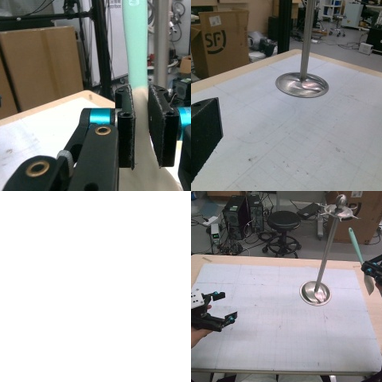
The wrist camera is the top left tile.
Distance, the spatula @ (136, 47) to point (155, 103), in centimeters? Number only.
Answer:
3.4
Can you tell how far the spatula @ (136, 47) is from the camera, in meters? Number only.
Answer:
0.098
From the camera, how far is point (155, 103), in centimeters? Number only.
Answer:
8.3
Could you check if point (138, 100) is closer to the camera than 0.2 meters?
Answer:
Yes
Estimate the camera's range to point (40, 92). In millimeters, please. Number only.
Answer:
2115
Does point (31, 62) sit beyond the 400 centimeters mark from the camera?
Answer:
No
